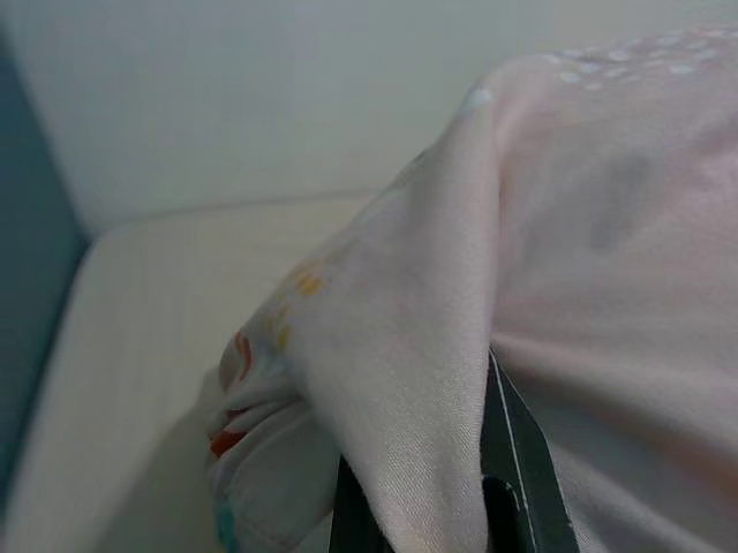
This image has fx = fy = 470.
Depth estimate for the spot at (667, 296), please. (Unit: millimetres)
It's about 94 mm away.

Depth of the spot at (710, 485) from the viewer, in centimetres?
I'd estimate 7.5 cm.

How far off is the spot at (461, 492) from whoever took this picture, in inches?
The depth is 2.5 in.

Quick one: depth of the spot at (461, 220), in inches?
About 3.6 in.

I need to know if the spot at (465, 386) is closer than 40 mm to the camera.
nope

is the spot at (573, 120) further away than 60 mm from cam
yep

